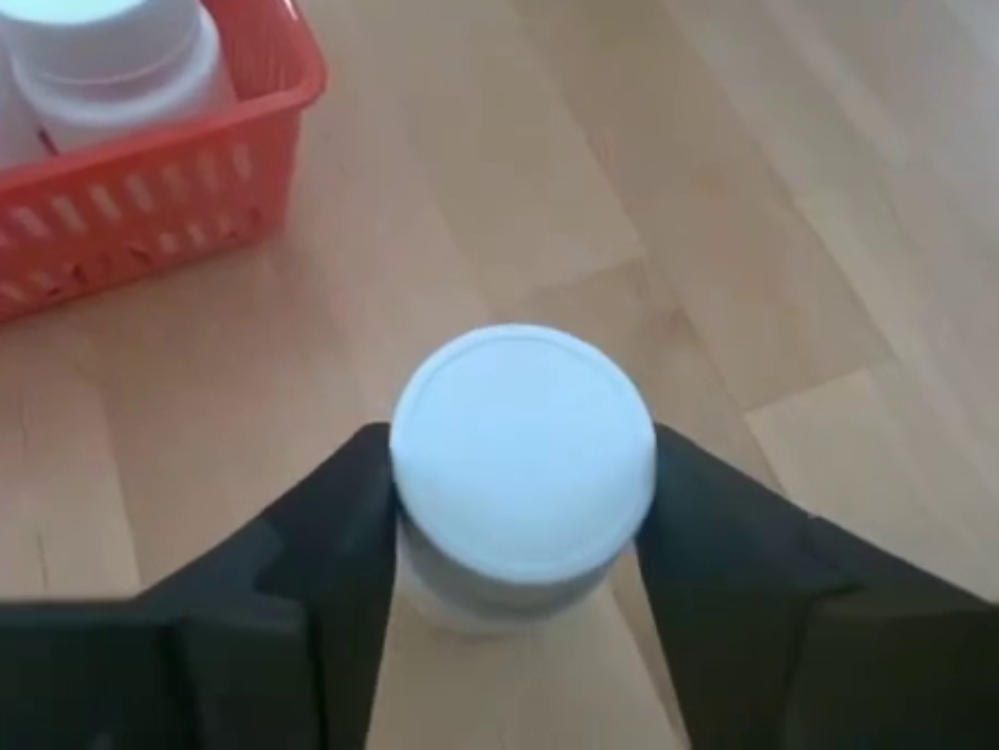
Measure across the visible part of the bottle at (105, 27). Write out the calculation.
Physical size ~ 3.6 cm
Edge pixels: (10, 53), (199, 2)
Size in the image = sqrt((199 - 10)**2 + (53 - 2)**2) = 196 px
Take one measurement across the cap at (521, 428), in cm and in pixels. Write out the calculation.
Physical size ~ 3.7 cm
Edge pixels: (521, 326), (521, 581)
Size in the image = 581 - 326 = 255 px
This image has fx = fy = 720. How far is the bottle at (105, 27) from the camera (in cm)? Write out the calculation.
Depth = focal length * physical size / size in the image = 720 * 3.6 / 196 = 13.2 cm
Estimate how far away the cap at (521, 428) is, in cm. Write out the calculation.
Depth = focal length * physical size / size in the image = 720 * 3.7 / 255 = 10.4 cm
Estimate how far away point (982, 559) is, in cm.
16.4
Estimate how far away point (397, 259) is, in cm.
18.8
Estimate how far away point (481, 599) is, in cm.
10.5
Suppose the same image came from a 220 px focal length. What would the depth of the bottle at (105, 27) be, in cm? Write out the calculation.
Depth = focal length * physical size / size in the image = 220 * 3.6 / 196 = 4.0 cm
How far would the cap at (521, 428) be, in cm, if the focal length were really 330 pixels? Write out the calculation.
Depth = focal length * physical size / size in the image = 330 * 3.7 / 255 = 4.8 cm
